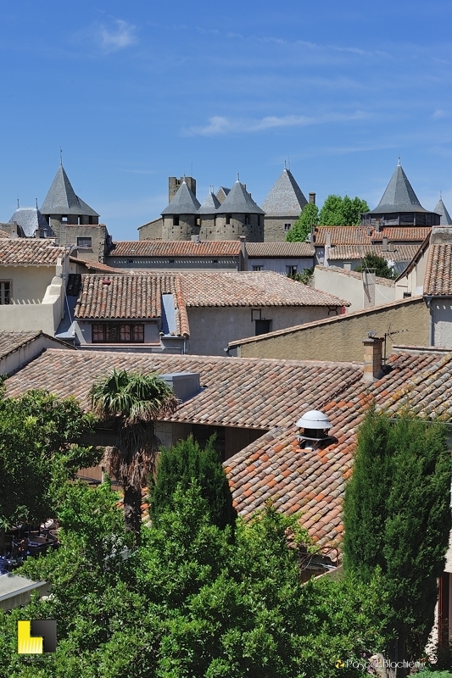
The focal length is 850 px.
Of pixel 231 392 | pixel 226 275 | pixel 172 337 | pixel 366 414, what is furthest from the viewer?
pixel 226 275

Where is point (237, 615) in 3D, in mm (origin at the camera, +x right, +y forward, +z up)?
(96, 7391, -2420)

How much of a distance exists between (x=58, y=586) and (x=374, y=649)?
3053mm

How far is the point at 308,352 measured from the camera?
84.4ft

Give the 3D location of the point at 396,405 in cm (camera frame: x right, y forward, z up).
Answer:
(320, 1587, -125)

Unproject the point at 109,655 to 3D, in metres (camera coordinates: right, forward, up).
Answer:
(-0.95, 6.92, -2.59)

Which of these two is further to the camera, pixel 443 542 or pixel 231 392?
pixel 231 392

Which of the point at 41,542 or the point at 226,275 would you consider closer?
the point at 41,542

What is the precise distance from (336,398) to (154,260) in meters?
58.1

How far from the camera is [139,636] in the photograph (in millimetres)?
7195

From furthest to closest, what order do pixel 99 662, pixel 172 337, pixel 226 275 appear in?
pixel 226 275, pixel 172 337, pixel 99 662

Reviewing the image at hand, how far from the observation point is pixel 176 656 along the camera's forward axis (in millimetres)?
7016

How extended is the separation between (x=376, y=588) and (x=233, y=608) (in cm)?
191

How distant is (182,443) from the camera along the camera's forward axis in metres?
12.2

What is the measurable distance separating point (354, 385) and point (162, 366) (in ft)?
18.3

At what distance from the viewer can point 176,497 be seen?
26.5 feet

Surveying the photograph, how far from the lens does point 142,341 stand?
29.8 meters

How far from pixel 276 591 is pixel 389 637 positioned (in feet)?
4.86

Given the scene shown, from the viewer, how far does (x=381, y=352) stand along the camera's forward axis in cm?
1783

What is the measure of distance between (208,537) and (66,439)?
7.53 metres

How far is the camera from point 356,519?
10.7 metres

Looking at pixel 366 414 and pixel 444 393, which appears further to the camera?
pixel 444 393

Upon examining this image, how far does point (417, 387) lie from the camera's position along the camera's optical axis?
53.8 ft
